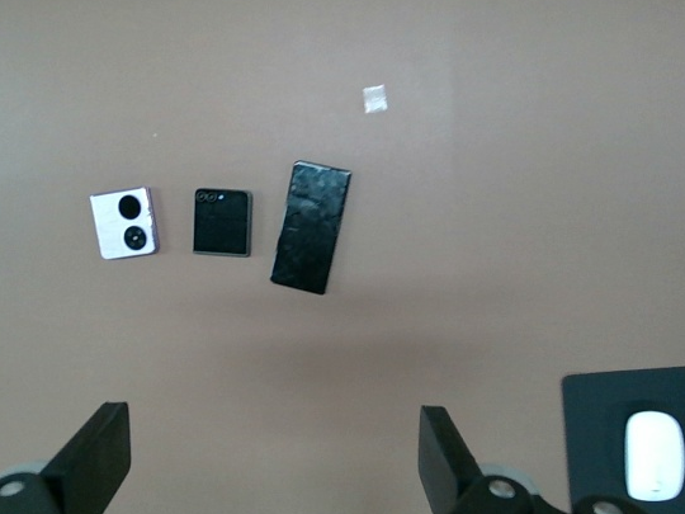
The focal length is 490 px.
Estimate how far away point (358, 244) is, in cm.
61.4
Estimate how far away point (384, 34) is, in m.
0.581
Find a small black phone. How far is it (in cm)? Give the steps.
Pixel: (319, 187)
Opposite edges: (297, 288), (323, 165)
Apparent size = √((323 - 297)² + (288 - 165)²) = 126 px
Physical size ≈ 15.7 cm
Distance = focal length × physical size / apparent size = 490 × 15.7 / 126 = 61.1 cm
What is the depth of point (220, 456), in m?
0.666
